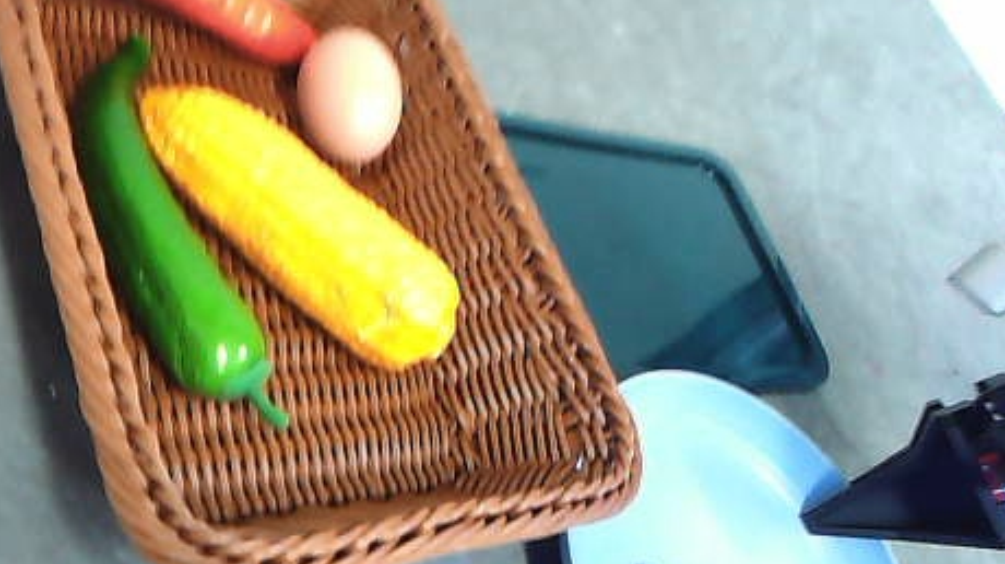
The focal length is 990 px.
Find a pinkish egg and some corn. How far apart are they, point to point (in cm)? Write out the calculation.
Pinkish egg: pixel (350, 92), depth ≈ 39.7 cm
Corn: pixel (304, 228), depth ≈ 34.8 cm
Difference across the image ≈ 6.2 cm
Depth difference = 39.7 − 34.8 = 4.9 cm
Distance = √(difference across the image² + depth difference²) = √(6.2² + 4.9²) = 7.9 cm
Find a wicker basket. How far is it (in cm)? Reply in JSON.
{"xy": [542, 429], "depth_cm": 37.3}
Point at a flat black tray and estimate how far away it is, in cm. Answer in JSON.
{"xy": [674, 254], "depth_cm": 55.2}
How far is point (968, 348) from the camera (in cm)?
68.0
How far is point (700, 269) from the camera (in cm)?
55.7
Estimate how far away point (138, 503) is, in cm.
25.3
